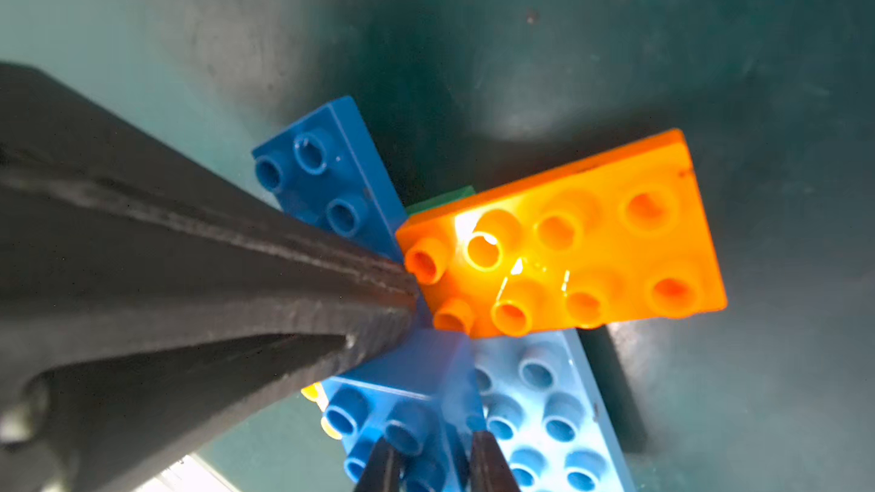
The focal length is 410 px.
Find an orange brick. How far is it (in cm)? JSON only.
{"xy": [584, 244], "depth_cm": 8.6}
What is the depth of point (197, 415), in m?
0.061
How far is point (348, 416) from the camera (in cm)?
9.2
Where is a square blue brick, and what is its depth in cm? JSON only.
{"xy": [547, 421], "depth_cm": 10.6}
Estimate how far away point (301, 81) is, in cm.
12.3
